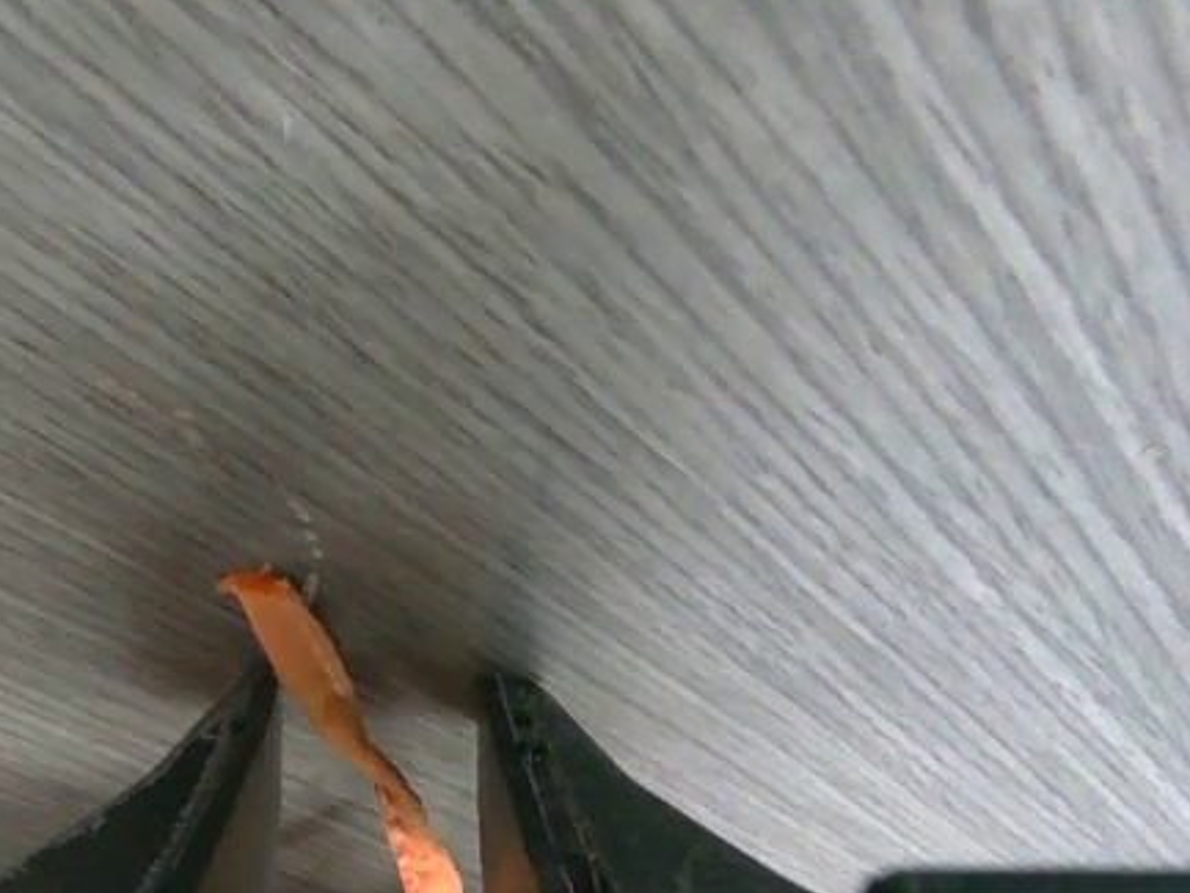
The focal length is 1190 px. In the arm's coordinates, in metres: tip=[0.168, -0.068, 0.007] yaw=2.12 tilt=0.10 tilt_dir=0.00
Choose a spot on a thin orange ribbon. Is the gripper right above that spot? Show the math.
Thin orange ribbon: at (293, 638)
Where the gripper would land: (393, 688)
Offset right in the image: about -0.010 m
Offset up in the image: about 0.019 m
Image right, in the arm's axes = (cos(yaw), sin(yaw)) = (cos(2.12), sin(2.12)) = (-0.522, 0.853)
Image up, in the arm's axes = (-sin(yaw), cos(yaw)) = (-0.853, -0.522)
Move = offset right * image right + offset up * image up = -0.010 * (-0.522, 0.853) + 0.019 * (-0.853, -0.522) = (-0.011, -0.018) m
New position = tip + move = (0.168, -0.068) + (-0.011, -0.018) = (0.157, -0.086) m
Length of the move = sqrt((-0.011)^2 + (-0.018)^2) = 0.021 m
Lined up (within 0.02 m)? 0.021 >= 0.02, so no
